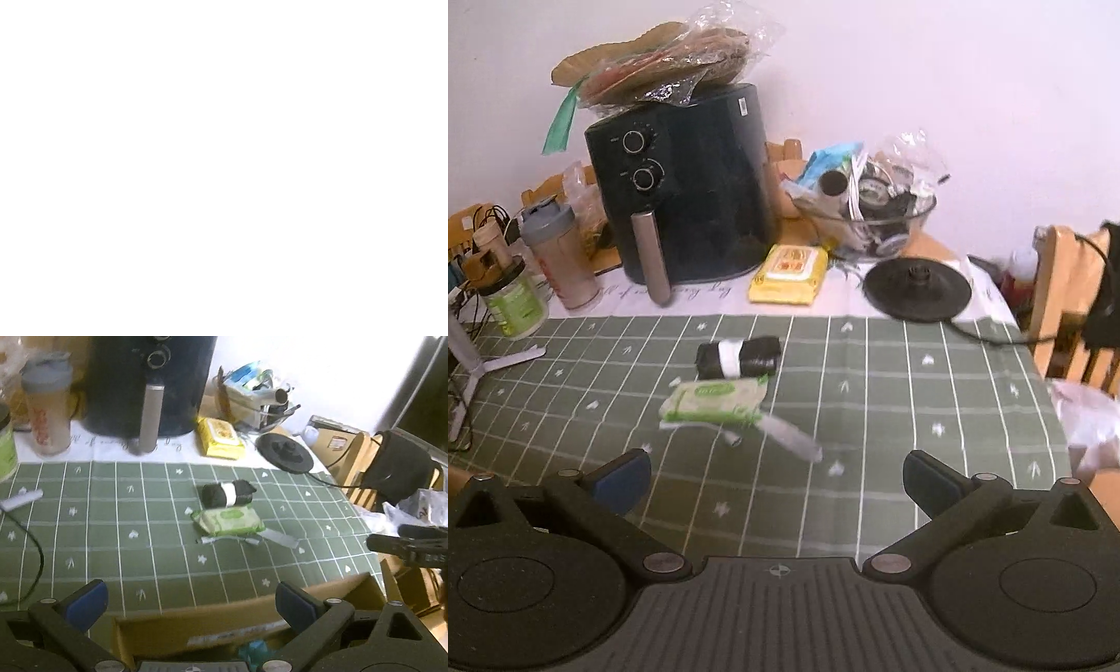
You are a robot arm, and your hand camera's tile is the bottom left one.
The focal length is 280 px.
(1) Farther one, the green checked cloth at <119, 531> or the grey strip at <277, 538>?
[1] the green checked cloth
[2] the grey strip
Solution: [2] the grey strip
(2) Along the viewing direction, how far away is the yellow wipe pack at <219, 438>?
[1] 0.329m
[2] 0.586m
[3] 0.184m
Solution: [2] 0.586m
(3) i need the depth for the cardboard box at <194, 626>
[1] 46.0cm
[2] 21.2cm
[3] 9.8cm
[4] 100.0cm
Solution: [2] 21.2cm
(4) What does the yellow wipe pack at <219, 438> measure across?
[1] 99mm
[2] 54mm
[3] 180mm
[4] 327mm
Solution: [1] 99mm
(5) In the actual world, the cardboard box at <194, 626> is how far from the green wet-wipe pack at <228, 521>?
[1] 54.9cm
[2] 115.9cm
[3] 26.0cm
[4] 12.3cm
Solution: [3] 26.0cm
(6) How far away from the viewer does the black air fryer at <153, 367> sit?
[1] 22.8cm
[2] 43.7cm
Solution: [2] 43.7cm
